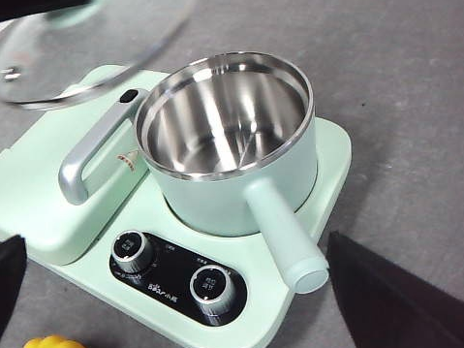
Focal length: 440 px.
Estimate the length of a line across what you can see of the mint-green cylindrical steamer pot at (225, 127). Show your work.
Physical size ≈ 16.1 cm
Edges: (190, 226), (310, 85)
Size in the image = √((310 − 190)² + (226 − 85)²) = 185 px
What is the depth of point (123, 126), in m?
0.441
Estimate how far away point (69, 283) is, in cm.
46.8
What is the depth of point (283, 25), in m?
0.681
